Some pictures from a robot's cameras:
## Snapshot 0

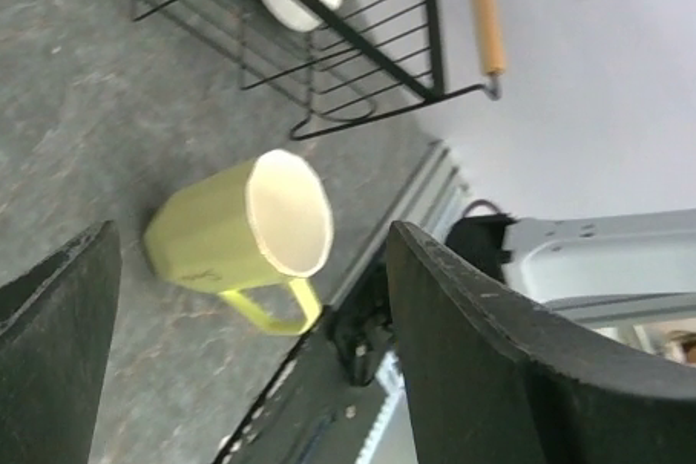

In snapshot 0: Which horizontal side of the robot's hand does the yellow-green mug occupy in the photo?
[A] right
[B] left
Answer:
B
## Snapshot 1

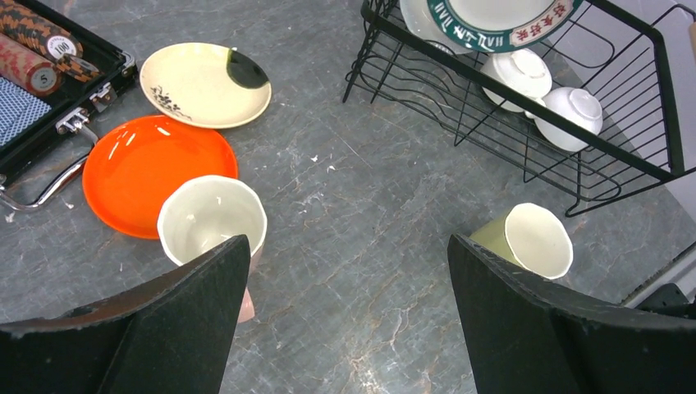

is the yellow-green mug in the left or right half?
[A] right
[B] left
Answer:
A
